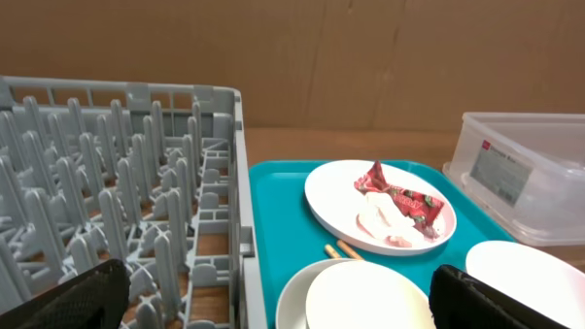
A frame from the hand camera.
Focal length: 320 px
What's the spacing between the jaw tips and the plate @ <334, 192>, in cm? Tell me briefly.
33.1 centimetres, roughly.

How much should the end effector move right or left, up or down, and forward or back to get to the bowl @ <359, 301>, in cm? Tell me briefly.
Shift 4.7 centimetres right, 8.1 centimetres down and 6.1 centimetres forward.

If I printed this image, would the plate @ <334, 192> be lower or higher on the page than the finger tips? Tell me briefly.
The plate @ <334, 192> is higher in the image.

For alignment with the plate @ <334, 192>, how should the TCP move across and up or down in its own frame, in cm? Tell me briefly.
You'd move 7.1 centimetres right and 14.4 centimetres down.

